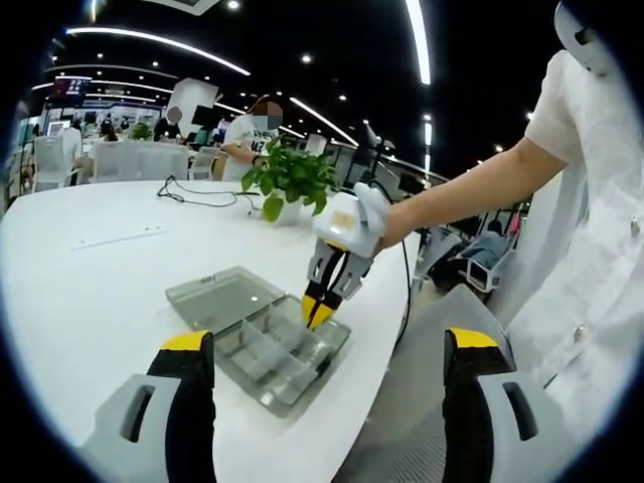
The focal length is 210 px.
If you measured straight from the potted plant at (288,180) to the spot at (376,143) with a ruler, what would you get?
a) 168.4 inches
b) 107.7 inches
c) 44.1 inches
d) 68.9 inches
d
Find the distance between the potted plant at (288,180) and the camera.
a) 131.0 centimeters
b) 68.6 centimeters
b
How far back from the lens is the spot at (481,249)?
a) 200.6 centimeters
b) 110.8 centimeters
a
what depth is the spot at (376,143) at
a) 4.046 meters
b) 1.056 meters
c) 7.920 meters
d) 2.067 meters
d
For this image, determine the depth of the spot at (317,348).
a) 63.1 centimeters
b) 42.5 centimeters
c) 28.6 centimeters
c
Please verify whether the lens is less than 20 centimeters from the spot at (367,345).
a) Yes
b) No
b
